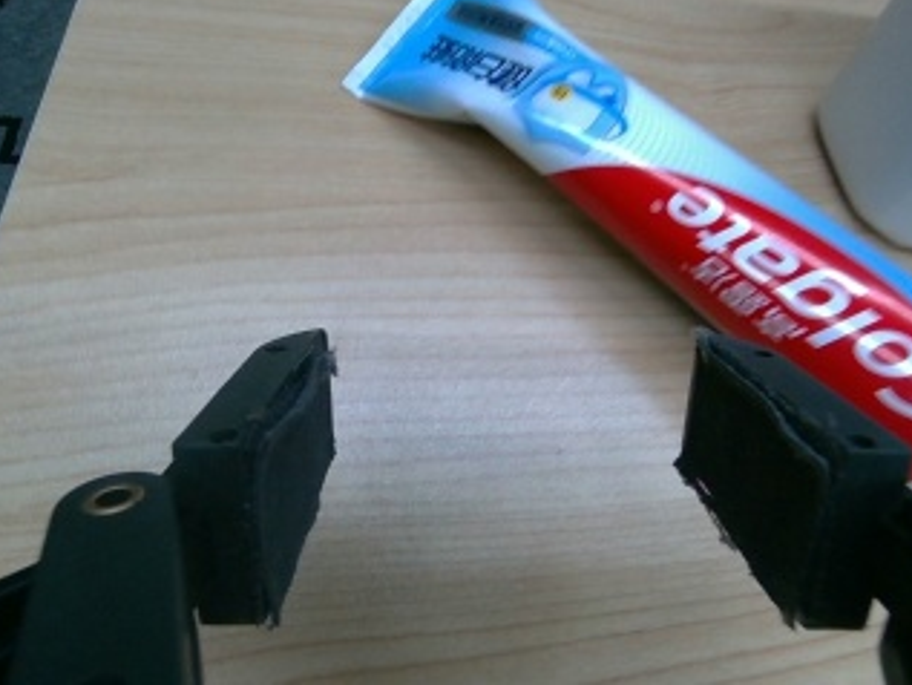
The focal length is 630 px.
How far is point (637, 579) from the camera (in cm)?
12.9
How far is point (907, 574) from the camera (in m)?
0.065
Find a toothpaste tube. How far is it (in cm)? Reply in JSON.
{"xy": [476, 59], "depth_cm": 17.2}
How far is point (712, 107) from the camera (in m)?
0.206
